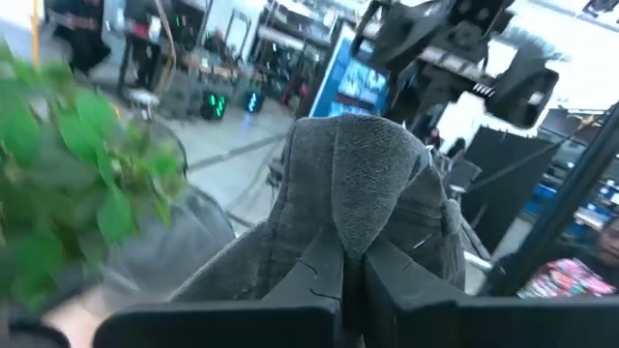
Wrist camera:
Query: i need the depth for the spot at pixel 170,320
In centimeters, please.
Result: 3.6 centimeters
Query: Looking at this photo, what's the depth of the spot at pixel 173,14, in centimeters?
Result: 394.9 centimeters
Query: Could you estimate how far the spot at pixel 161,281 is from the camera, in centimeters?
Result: 49.8 centimeters
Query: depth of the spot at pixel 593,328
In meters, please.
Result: 0.035 meters
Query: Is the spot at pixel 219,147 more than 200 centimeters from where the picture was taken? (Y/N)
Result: Y
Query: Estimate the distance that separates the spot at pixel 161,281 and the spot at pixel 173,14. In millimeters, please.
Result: 4381 millimeters
